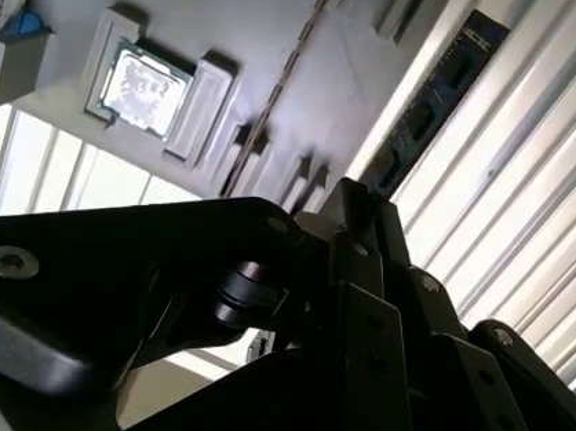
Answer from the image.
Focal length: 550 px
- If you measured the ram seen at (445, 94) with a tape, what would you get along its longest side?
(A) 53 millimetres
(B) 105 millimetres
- A
